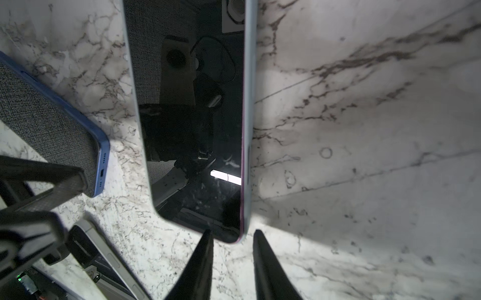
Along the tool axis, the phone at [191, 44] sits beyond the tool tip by thirty-three millimetres.
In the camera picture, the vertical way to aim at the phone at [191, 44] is up.
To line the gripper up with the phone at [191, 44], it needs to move twenty millimetres to the left.
